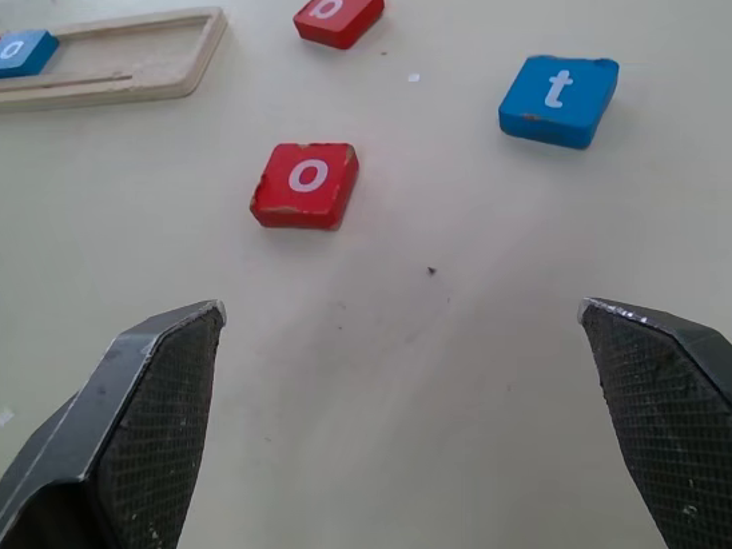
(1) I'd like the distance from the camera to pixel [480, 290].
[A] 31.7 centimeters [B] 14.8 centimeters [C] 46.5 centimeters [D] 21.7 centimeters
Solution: [B] 14.8 centimeters
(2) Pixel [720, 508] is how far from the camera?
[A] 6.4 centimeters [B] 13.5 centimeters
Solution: [A] 6.4 centimeters
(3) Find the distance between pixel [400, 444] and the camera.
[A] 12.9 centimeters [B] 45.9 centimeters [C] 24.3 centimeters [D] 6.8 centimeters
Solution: [A] 12.9 centimeters
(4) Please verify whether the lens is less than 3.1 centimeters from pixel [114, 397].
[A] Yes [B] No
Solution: [B] No
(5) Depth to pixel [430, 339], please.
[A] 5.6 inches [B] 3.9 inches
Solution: [A] 5.6 inches
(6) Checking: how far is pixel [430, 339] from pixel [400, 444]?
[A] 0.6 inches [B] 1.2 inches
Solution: [B] 1.2 inches
